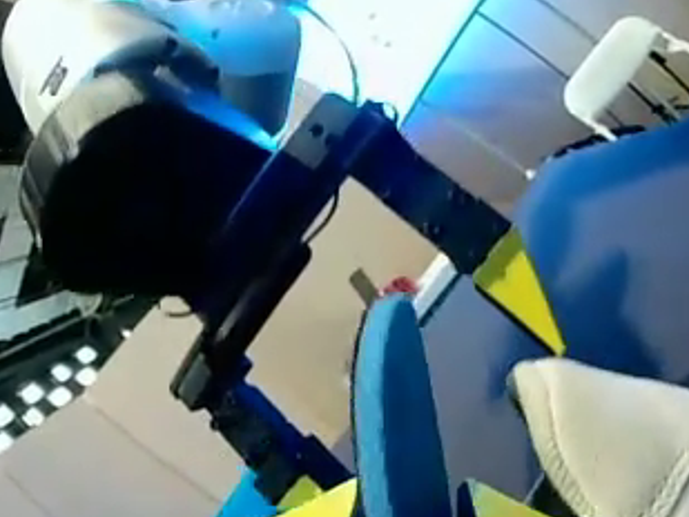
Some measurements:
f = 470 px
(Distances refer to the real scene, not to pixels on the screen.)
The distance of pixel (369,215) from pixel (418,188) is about 218 centimeters.
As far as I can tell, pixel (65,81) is 18 centimeters from the camera.
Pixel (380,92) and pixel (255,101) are 171 centimeters apart.
